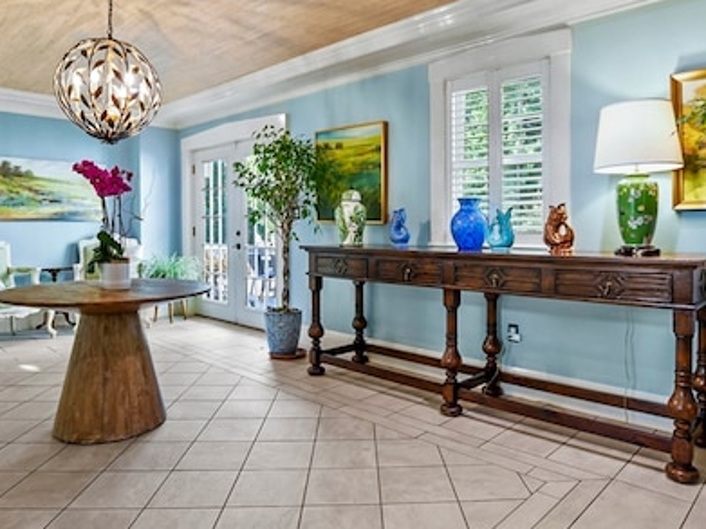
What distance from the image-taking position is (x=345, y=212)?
4.08 metres

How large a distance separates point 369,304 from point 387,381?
739 mm

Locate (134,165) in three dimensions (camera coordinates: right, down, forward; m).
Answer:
(-2.55, -1.18, 6.57)

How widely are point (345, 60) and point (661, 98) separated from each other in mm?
2283

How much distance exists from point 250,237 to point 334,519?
12.7 ft

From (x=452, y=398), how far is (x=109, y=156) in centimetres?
508

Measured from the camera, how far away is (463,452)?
107 inches

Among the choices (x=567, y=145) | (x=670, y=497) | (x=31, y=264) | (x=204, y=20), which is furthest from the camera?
(x=31, y=264)

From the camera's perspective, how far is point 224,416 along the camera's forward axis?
10.9ft

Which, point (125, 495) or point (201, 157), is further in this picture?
point (201, 157)

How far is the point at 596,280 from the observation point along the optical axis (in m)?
2.52

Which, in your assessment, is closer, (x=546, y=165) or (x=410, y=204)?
(x=546, y=165)

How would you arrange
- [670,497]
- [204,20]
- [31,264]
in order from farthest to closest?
[31,264]
[204,20]
[670,497]

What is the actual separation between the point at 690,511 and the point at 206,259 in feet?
17.4

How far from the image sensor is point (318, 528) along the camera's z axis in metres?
2.11

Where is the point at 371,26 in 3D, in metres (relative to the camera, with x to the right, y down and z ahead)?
(0.13, -1.67, 3.74)

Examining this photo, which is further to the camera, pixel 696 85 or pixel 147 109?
pixel 147 109

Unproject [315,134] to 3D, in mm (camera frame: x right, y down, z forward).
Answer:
(-325, -1153, 4809)

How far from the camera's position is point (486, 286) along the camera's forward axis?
9.75 feet

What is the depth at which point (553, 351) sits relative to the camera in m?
3.30

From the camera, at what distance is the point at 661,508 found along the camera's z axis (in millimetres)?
2160

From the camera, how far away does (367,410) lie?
3.34 m

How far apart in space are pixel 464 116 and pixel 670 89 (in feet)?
4.27
